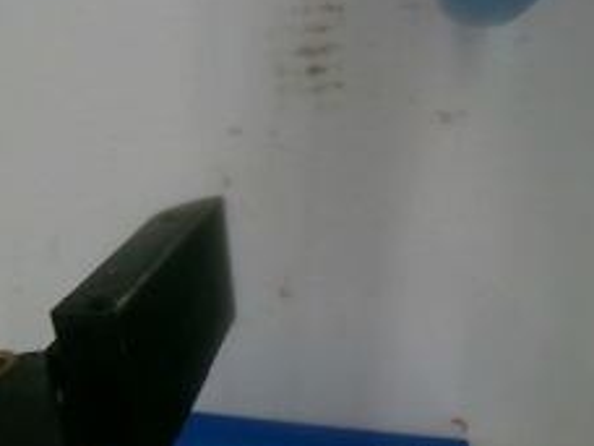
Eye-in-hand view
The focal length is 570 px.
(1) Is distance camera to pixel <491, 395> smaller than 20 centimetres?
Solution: nope
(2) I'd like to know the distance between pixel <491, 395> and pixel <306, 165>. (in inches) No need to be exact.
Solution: ~7 inches
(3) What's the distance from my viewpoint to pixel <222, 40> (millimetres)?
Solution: ~338 millimetres
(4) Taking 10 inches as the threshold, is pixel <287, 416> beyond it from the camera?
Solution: yep
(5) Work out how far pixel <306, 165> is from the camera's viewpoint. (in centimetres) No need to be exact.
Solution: ~34 centimetres
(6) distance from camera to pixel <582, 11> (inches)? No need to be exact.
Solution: ~11 inches
